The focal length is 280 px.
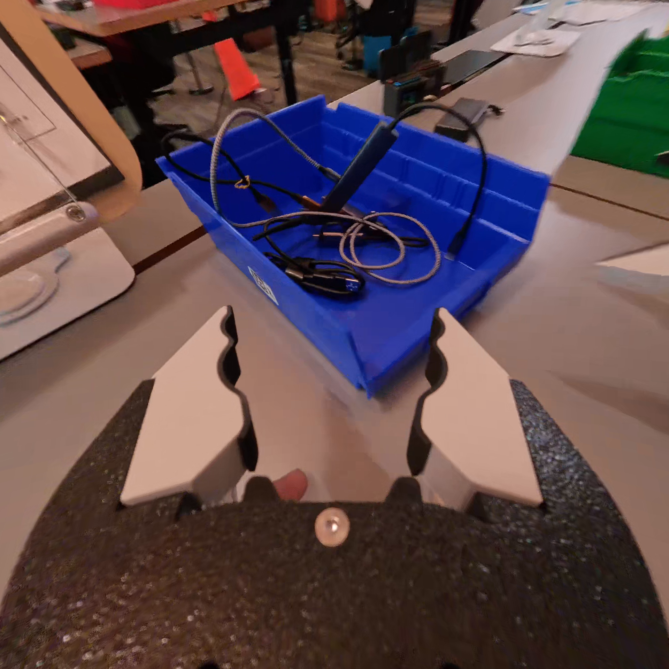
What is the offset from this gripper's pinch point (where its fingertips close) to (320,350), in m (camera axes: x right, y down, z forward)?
(-0.013, 0.029, 0.108)

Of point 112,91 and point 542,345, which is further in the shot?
point 112,91

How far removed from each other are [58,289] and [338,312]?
329 mm

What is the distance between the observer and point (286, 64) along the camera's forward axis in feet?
5.877

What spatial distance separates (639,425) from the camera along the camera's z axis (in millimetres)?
209

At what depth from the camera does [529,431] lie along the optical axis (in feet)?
0.235

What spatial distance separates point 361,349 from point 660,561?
0.227 m

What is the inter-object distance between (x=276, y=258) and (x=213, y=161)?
0.328ft

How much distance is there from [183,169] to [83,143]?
0.241 ft

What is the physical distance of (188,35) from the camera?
4.015 ft

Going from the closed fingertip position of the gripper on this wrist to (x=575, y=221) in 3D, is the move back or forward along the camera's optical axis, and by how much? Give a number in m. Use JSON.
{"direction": "forward", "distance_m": 0.186}

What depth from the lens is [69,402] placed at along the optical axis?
0.819 ft

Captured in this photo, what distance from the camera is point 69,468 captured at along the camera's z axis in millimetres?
218

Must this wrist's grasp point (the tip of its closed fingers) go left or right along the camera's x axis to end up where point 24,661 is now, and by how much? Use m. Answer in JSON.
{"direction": "left", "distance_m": 0.043}

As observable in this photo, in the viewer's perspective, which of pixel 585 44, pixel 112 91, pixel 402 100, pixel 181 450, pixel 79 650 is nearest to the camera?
pixel 79 650

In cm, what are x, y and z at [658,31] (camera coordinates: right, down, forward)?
(83.9, -78.4, 72.6)

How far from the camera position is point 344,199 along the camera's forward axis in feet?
1.004

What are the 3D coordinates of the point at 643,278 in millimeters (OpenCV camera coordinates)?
(130, -24, 118)

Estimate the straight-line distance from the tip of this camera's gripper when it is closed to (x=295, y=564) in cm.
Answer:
11.9

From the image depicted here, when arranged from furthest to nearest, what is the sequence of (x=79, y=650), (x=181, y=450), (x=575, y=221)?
(x=575, y=221) → (x=181, y=450) → (x=79, y=650)

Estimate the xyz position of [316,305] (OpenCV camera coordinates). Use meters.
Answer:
(-0.011, -0.017, 0.162)

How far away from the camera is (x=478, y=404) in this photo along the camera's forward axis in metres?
0.079

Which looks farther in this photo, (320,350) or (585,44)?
(585,44)

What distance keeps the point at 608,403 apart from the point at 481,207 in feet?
0.636

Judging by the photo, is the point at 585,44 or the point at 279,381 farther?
the point at 585,44

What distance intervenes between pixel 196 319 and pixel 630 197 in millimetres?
553

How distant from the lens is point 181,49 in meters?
1.227
